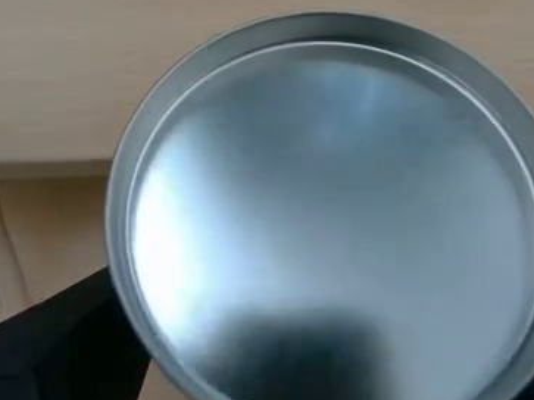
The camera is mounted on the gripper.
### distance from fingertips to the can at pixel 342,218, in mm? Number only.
34

